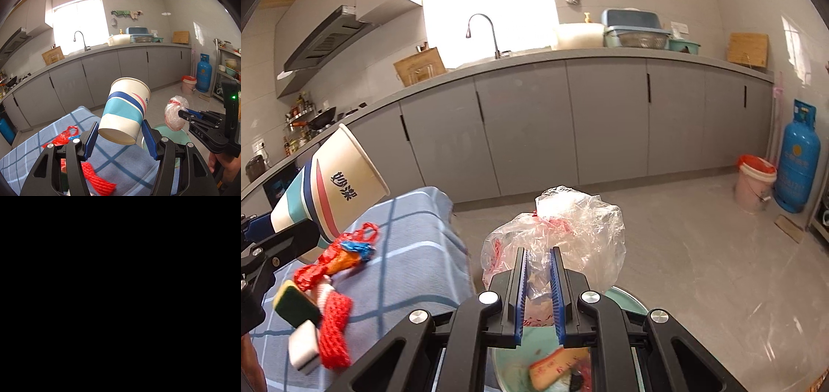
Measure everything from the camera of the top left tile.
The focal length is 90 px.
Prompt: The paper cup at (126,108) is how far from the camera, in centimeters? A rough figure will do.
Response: 11 cm

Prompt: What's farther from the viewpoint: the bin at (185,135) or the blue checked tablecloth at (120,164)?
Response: the bin

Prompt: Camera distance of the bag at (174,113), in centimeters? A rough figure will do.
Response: 20 cm

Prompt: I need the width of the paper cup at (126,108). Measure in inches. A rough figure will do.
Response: 2 in

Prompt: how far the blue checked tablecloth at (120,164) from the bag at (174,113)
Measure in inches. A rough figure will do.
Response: 7 in

